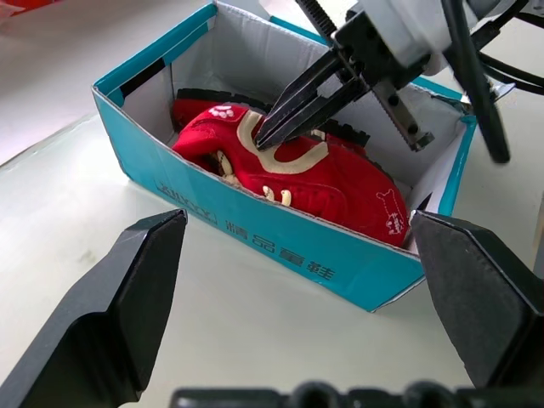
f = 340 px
The 3D distance between the point at 498,240 and the red shoes at 340,183 comes to 0.15 meters.
The range from the camera to the red shoes at 340,183 is 0.22 meters.
Of the point at 498,240 and the point at 356,129, the camera is closer to the point at 498,240.
Compared with the point at 389,93, the point at 297,64 is farther from the lens by 0.09 meters.
For the point at 174,96 versus the point at 126,253, the deeper object is the point at 174,96.
